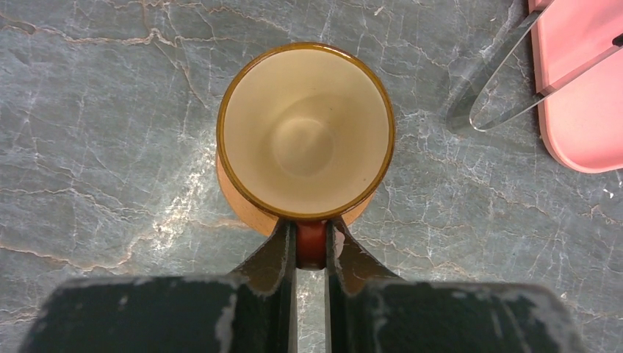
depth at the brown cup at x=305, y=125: 12.8 cm
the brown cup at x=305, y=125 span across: 6.6 cm
